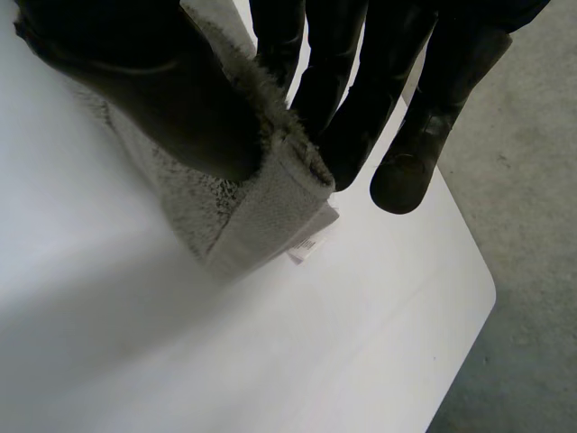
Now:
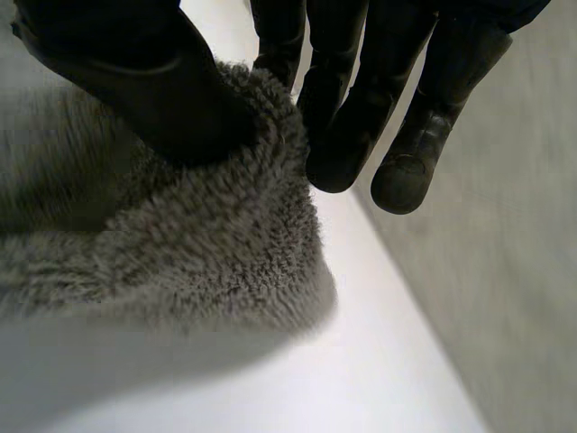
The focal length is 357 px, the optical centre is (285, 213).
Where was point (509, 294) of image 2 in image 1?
[506, 129]
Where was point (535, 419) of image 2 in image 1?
[512, 231]
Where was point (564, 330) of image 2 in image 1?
[549, 157]
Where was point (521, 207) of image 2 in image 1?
[528, 43]
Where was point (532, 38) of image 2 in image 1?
out of view
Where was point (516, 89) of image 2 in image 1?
out of view
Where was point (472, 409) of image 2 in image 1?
[462, 226]
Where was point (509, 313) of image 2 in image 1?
[504, 146]
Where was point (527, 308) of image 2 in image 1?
[520, 140]
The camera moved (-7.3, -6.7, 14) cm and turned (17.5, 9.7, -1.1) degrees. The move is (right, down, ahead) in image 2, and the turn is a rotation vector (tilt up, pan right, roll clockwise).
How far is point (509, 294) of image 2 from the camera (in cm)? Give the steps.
In image 1: (506, 129)
Lens distortion: small
With the camera's turn undone = (506, 129) rotated by (-17.5, -9.7, 1.1) degrees = (426, 245)
Parallax in x = 426 - 509 = -83 px
Pixels from centre = 426 - 285 = 141 px
Depth = (focal length × move right - pixels from centre × move ahead) / parallax = (357 × (-7.3) - 141 × 14) / (-83) = (-2606.1 - 1974) / (-83) = -4580.1 / (-83) = 55.2 cm
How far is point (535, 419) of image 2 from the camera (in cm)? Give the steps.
In image 1: (512, 231)
Lens distortion: small
With the camera's turn undone = (512, 231) rotated by (-17.5, -9.7, 1.1) degrees = (444, 343)
Parallax in x = 444 - 535 = -91 px
Pixels from centre = 444 - 285 = 159 px
Depth = (focal length × move right - pixels from centre × move ahead) / parallax = (357 × (-7.3) - 159 × 14) / (-91) = (-2606.1 - 2226) / (-91) = -4832.1 / (-91) = 53.1 cm
